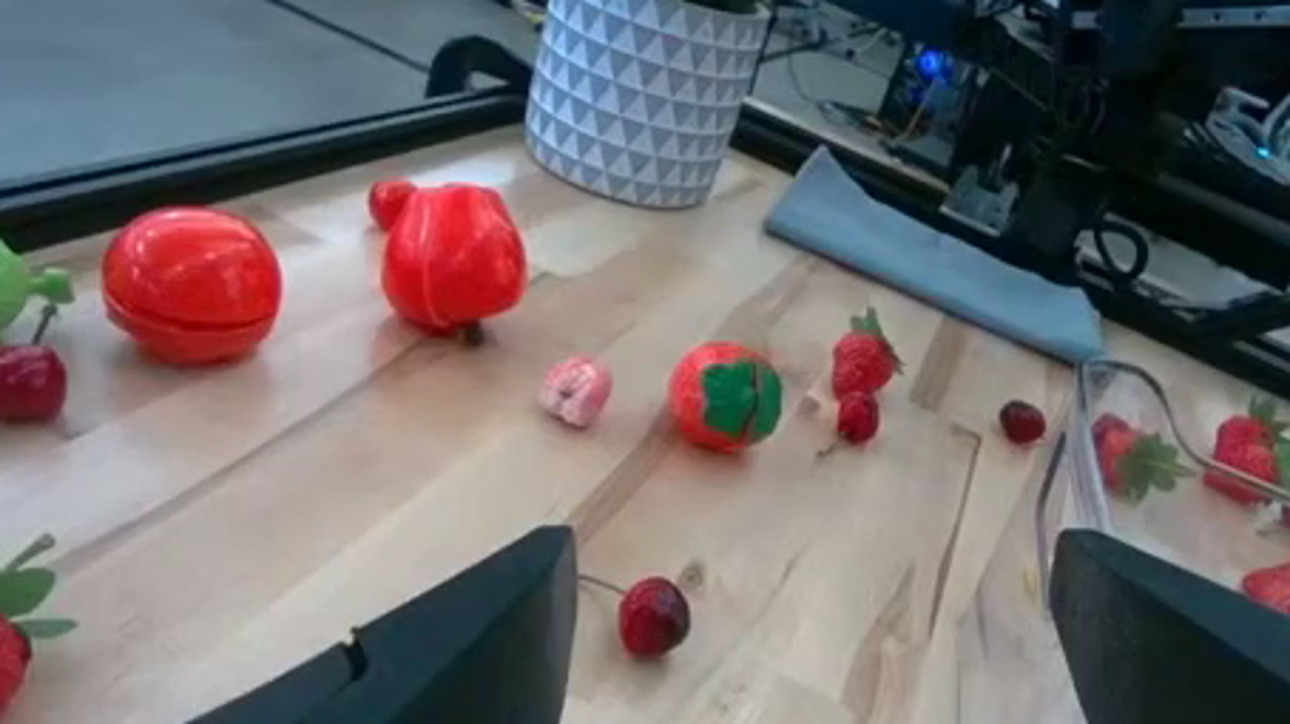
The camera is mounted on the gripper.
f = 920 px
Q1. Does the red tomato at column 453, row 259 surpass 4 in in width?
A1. nope

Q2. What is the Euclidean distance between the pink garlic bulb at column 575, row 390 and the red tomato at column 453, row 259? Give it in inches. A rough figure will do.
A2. 3

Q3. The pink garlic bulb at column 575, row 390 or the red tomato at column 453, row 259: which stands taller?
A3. red tomato

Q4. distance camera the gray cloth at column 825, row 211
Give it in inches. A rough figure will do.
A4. 25

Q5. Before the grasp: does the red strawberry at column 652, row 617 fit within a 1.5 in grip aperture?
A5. yep

